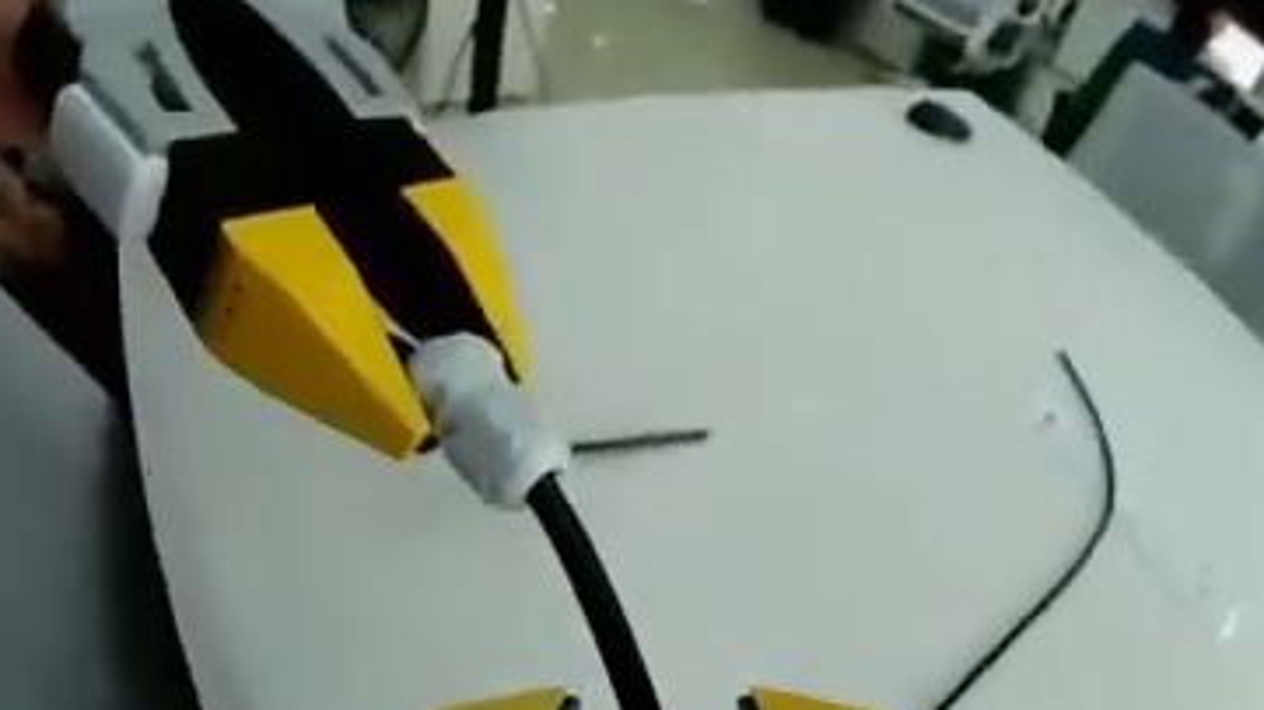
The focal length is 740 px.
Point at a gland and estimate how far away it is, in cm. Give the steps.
Location: (474, 417)
Edges: (439, 450), (519, 393)
Size in pixels = √((519 - 439)² + (450 - 393)²) = 98 px
Actual size ≈ 1.6 cm
Distance = focal length × actual size / size in pixels = 740 × 1.6 / 98 = 12.1 cm
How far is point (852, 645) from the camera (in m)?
0.36
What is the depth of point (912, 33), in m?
3.08
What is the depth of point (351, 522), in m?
0.35
